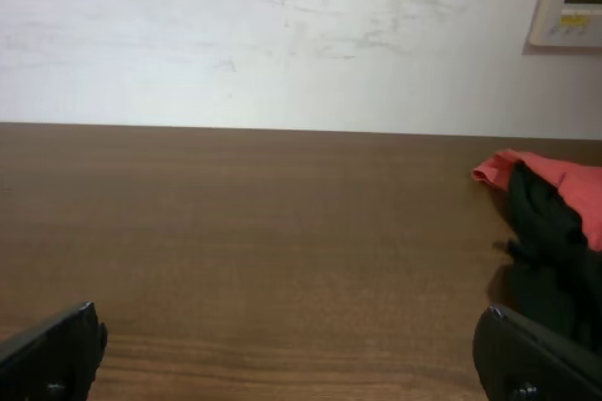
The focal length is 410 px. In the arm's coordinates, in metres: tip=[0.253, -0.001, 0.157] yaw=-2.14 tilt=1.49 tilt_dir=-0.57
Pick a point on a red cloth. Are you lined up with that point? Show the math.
Red cloth: pixel (592, 187)
Spot straight below the gripper: below the picture
Offset right in the picture ≈ 0.303 m
Offset up in the picture ≈ 0.279 m
Picture right, in the arm's axes = (cos(yaw), sin(yaw)) = (cos(-2.14), sin(-2.14)) = (-0.539, -0.842)
Picture up, in the arm's axes = (-sin(yaw), cos(yaw)) = (0.842, -0.539)
Move = offset right × picture right + offset up × picture up = 0.303 × (-0.539, -0.842) + 0.279 × (0.842, -0.539) = (0.072, -0.406) m
Goal = tip + move = (0.253, -0.001) + (0.072, -0.406) = (0.325, -0.407) m
Length of the move = √(0.072² + (-0.406)²) = 0.412 m
Lined up (within 0.02 m)? 0.412 ≥ 0.02, so no
